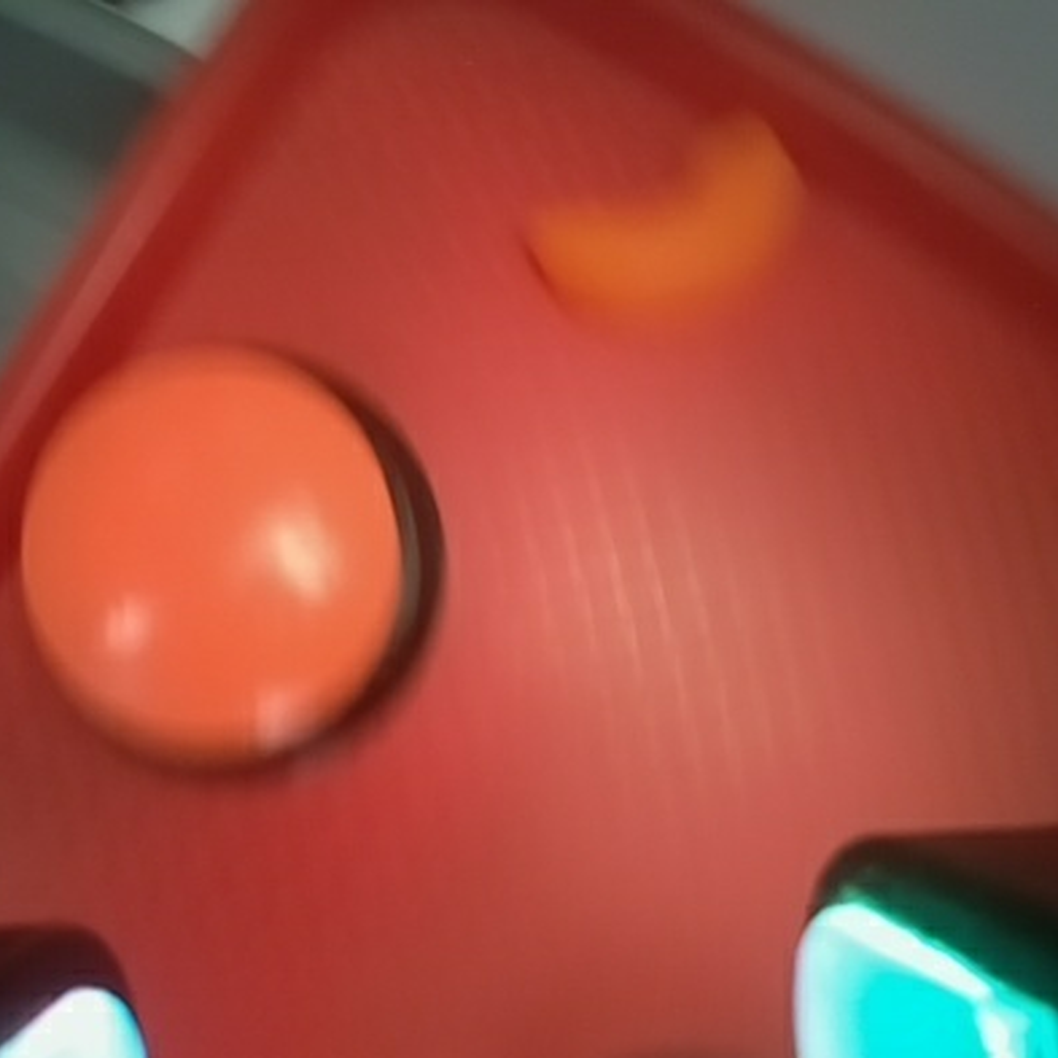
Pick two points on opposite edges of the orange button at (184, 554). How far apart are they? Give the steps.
True span ≈ 7.1 cm
Edge pixels: (22, 554), (402, 554)
Span in the image = 402 − 22 = 380 px
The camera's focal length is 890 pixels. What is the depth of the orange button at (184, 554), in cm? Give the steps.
Depth = focal length × true span ÷ span in the image = 890 × 7.1 ÷ 380 = 16.6 cm
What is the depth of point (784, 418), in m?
0.199
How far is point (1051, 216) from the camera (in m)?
0.193
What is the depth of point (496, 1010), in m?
0.193
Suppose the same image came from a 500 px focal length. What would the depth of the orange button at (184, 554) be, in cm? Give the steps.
Depth = focal length × true span ÷ span in the image = 500 × 7.1 ÷ 380 = 9.3 cm
